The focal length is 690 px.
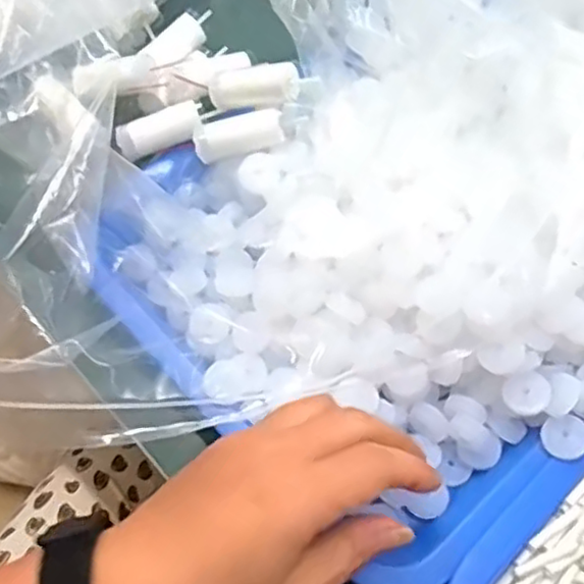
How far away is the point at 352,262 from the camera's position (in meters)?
0.341

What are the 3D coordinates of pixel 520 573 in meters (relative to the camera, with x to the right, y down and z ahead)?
(0.103, 0.127, 0.308)

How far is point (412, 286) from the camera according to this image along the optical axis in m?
0.325

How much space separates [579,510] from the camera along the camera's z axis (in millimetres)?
316

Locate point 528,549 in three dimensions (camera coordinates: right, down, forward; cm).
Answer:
(10.8, 11.8, 31.1)

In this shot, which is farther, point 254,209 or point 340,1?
point 340,1

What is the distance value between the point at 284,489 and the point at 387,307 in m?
0.117

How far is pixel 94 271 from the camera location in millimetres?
349

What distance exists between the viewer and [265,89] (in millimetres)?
364

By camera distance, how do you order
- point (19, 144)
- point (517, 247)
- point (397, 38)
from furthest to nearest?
point (397, 38), point (19, 144), point (517, 247)

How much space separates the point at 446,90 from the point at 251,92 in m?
0.116

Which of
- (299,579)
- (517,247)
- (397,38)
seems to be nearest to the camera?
(299,579)

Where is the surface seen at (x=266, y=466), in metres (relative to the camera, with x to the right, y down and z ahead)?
(-0.009, 0.065, 0.252)

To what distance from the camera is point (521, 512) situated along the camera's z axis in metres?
0.313

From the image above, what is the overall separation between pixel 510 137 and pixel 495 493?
7.26 inches

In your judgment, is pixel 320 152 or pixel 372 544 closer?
pixel 372 544

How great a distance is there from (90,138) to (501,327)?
221 mm

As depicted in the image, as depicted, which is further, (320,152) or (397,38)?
(397,38)

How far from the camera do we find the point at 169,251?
39.2 cm

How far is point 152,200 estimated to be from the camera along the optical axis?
39.0 cm

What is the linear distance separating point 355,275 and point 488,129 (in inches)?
4.60

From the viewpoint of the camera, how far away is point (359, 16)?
1.434 feet

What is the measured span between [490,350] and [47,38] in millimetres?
300
